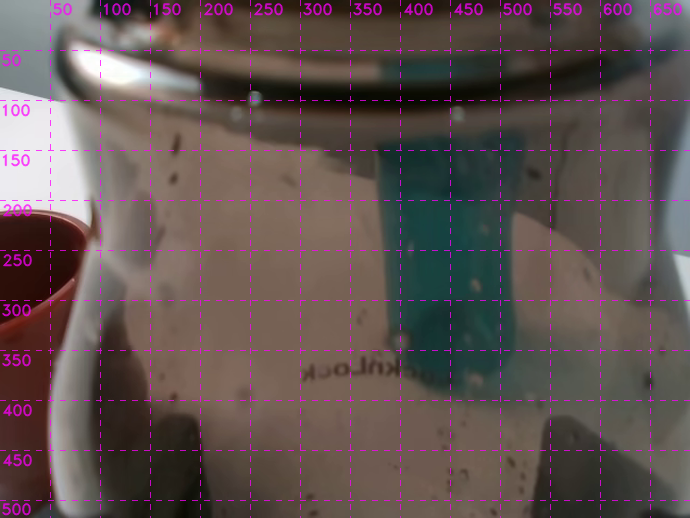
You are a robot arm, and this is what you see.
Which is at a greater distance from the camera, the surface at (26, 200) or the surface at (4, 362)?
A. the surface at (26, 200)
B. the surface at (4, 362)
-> A
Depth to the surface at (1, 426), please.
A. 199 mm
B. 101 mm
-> A
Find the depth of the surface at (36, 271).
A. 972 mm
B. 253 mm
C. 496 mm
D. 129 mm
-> B
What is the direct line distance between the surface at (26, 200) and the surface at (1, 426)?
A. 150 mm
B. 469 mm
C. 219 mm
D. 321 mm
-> C
